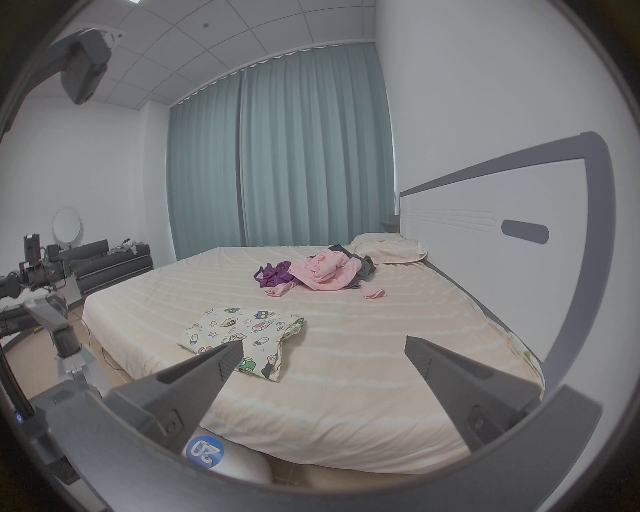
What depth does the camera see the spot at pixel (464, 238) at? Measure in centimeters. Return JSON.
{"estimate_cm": 51.4}

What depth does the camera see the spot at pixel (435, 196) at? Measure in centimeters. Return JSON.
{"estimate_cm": 73.5}

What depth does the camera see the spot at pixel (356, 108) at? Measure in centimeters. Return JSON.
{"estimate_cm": 146.2}

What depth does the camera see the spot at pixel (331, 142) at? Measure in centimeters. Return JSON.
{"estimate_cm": 158.7}

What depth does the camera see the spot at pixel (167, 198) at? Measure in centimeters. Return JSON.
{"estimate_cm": 211.4}

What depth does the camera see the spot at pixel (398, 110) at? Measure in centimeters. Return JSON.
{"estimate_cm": 112.1}

